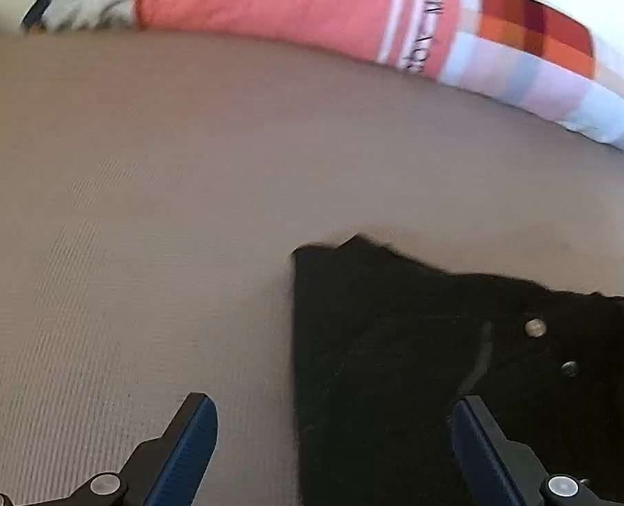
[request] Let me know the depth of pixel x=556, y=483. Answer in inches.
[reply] 2.6 inches
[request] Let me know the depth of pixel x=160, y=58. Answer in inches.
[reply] 15.5 inches
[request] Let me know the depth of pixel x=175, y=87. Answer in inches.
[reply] 14.1 inches
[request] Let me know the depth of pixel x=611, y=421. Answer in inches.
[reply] 6.6 inches
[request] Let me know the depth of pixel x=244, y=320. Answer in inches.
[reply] 8.7 inches
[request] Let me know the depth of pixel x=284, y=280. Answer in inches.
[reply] 9.5 inches
